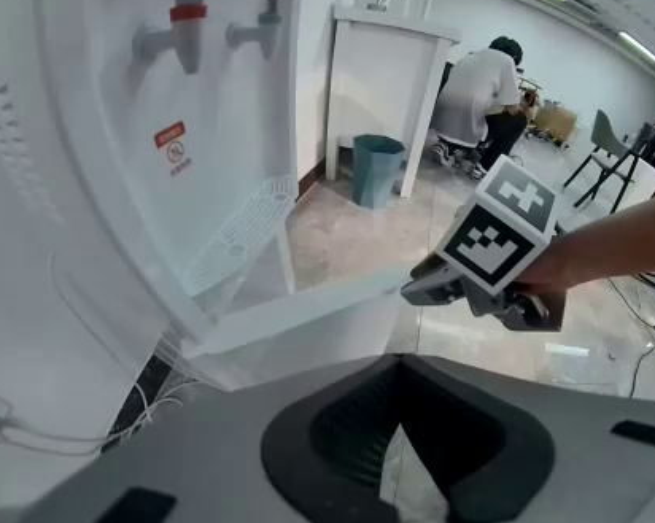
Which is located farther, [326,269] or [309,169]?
[309,169]

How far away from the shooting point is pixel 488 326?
0.672m

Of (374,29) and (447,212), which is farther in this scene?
(447,212)

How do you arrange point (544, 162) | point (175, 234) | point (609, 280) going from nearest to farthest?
point (175, 234) < point (609, 280) < point (544, 162)

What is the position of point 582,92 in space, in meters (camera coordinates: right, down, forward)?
(4.711, -3.308, 2.291)

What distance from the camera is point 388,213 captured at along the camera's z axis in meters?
1.074

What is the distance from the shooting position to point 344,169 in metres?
1.262

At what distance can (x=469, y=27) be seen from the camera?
259.7cm

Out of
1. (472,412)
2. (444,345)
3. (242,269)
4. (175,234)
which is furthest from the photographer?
(444,345)

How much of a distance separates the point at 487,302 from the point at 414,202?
3.490 ft

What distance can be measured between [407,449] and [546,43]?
581.3 cm

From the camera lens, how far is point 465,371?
0.082 m

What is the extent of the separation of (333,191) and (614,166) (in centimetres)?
205.9

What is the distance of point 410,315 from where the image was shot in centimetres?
72.3

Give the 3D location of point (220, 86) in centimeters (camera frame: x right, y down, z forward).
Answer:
(-12.3, -17.7, 21.9)

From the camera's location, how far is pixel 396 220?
1.045 m

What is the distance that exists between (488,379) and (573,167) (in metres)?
3.772

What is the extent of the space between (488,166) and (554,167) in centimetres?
160.3

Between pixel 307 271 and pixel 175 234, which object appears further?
pixel 307 271

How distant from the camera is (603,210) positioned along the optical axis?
1254 millimetres

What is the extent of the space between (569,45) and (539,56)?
2.190ft

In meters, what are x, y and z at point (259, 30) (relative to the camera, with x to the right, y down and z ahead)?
(-0.084, -0.225, 0.187)

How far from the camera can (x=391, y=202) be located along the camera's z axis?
3.725 ft
